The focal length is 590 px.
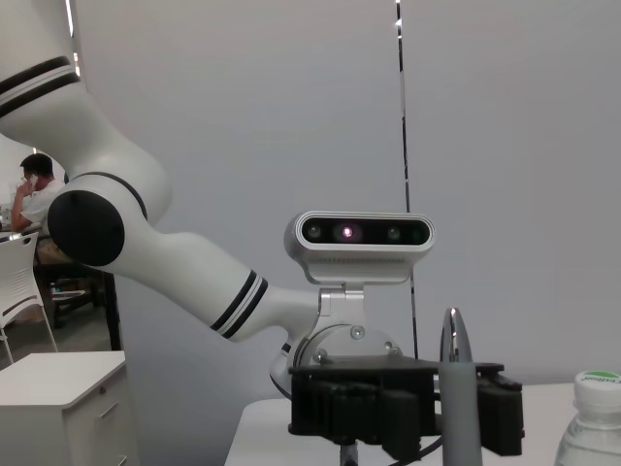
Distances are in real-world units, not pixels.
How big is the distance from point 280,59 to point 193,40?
0.114 metres

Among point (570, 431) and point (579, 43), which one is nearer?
point (570, 431)

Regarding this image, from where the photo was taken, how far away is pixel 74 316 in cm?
398.2

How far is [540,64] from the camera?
2.459ft

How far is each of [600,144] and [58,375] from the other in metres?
1.357

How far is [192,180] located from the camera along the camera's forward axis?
785 millimetres

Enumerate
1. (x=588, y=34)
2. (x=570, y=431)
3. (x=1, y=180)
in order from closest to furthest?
1. (x=570, y=431)
2. (x=588, y=34)
3. (x=1, y=180)

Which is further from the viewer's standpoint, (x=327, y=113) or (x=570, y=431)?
(x=327, y=113)

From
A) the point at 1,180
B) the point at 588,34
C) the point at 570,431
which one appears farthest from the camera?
the point at 1,180

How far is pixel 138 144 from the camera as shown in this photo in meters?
0.778

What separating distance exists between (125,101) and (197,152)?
111mm

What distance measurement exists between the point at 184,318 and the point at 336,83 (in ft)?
1.222

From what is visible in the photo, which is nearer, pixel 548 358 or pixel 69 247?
pixel 69 247

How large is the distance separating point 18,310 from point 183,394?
8.213ft

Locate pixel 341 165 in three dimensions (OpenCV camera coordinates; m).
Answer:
(0.032, -0.092, 0.783)

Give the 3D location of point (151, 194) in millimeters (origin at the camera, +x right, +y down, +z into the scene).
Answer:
(-133, -32, 475)

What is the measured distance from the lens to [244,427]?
2.416 feet

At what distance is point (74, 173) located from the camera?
46.2cm

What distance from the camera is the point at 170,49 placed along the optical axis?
2.499 feet

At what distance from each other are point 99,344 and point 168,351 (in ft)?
9.121

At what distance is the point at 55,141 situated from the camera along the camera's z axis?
0.445 meters

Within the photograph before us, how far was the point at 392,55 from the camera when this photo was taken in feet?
2.499

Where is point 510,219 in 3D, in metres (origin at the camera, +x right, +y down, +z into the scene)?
(0.257, -0.019, 0.783)
